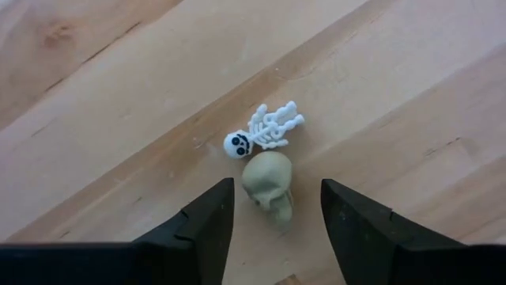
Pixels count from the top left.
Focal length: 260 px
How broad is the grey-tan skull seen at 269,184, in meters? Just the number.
0.018

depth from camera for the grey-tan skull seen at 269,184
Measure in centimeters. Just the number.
10.1

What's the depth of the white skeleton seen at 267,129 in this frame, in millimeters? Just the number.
106

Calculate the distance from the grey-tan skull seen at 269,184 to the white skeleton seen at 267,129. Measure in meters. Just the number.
0.022

